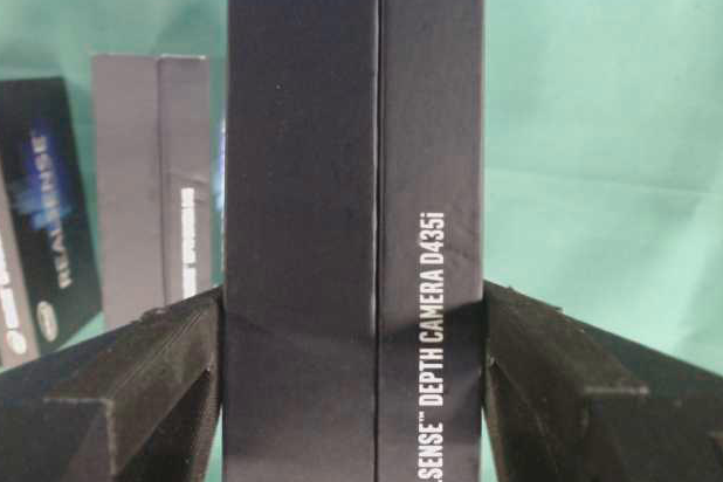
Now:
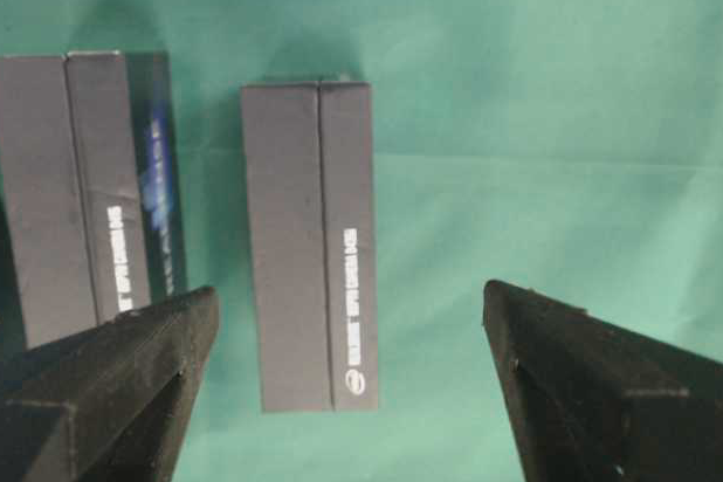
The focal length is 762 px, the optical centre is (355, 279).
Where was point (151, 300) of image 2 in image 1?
[211, 273]
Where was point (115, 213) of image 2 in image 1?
[188, 194]
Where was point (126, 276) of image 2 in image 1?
[193, 249]
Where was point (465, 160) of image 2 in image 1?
[494, 172]
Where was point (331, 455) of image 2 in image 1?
hidden
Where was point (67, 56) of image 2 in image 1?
[160, 58]
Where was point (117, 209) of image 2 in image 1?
[190, 191]
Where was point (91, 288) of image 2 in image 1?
[162, 257]
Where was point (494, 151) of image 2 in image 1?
[521, 166]
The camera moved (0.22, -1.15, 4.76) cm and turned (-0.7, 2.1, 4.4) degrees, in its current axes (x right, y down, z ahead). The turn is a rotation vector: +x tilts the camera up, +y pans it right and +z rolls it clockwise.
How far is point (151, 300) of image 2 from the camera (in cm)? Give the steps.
Match in image 1: (211, 273)
Lens distortion: small
With the camera's turn undone = (211, 273) rotated by (0.7, -2.1, -4.4) degrees = (181, 276)
Disparity in x = 181 - 151 = 30 px
Pixels from centre = 181 - 355 = -174 px
Depth = (focal length × move right - pixels from centre × move ahead) / disparity = (762 × 0.22 - (-174) × 4.76) / 30 = (167.64 - (-828.24)) / 30 = 995.88 / 30 = 33.2 cm
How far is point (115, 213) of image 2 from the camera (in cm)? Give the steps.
Match in image 1: (188, 194)
Lens distortion: small
With the camera's turn undone = (188, 194) rotated by (0.7, -2.1, -4.4) degrees = (152, 198)
Disparity in x = 152 - 115 = 37 px
Pixels from centre = 152 - 355 = -203 px
Depth = (focal length × move right - pixels from centre × move ahead) / disparity = (762 × 0.22 - (-203) × 4.76) / 37 = (167.64 - (-966.28)) / 37 = 1133.92 / 37 = 30.6 cm
